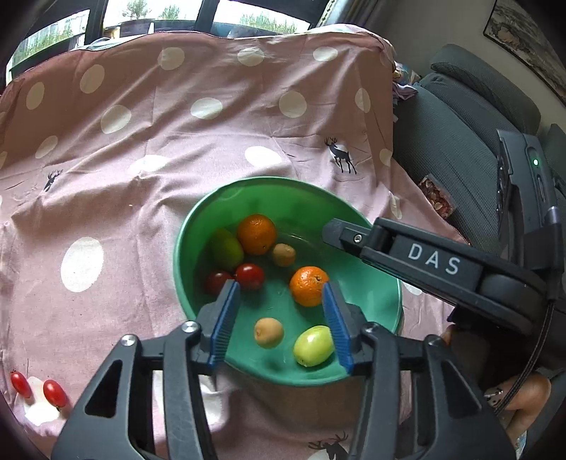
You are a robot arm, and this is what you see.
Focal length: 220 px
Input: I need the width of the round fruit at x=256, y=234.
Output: 41 millimetres.
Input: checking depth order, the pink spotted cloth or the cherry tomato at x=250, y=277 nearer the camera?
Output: The cherry tomato.
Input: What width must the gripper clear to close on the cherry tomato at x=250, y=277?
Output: 30 millimetres.
